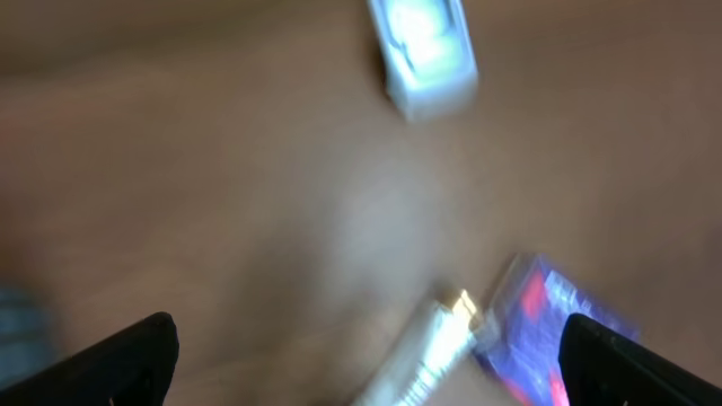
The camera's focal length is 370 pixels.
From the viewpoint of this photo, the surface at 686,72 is 46.7 centimetres away.
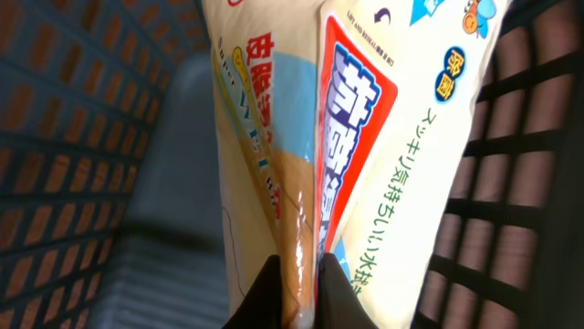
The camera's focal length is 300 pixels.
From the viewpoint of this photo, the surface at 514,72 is 15.9 centimetres away.
